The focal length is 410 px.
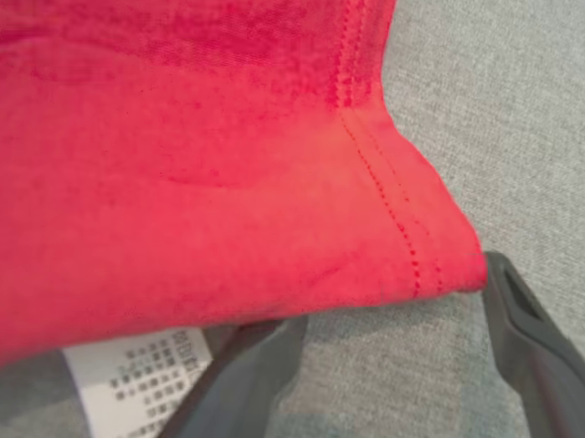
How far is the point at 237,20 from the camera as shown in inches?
4.40

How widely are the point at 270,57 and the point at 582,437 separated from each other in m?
0.11

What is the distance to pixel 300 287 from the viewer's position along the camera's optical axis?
8.4 centimetres

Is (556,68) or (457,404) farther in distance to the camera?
(556,68)

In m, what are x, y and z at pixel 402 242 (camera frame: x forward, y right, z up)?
(0.090, 0.025, -0.005)

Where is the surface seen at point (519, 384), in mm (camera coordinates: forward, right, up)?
(74, 44, -33)

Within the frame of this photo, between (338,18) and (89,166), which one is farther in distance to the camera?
(338,18)

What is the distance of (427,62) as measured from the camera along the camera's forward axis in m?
0.14

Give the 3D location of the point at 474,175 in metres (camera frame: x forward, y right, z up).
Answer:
(0.122, 0.056, 0.014)

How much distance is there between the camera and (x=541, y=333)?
71 millimetres

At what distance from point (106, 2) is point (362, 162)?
2.84 inches

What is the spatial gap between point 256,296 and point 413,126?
0.08m

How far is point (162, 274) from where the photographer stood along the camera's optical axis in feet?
0.26

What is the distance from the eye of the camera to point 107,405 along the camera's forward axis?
0.10m

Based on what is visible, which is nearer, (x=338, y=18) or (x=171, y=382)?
(x=171, y=382)

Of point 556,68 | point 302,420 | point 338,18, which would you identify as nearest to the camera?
point 302,420

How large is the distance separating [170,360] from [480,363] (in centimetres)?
7.5

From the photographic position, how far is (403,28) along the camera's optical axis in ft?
0.48

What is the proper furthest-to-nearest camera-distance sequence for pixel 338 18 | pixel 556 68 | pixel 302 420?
pixel 556 68 → pixel 338 18 → pixel 302 420

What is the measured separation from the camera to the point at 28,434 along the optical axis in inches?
3.66

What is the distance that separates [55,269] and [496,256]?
89mm

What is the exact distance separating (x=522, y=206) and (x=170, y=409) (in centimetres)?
11.0

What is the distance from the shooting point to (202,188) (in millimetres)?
96
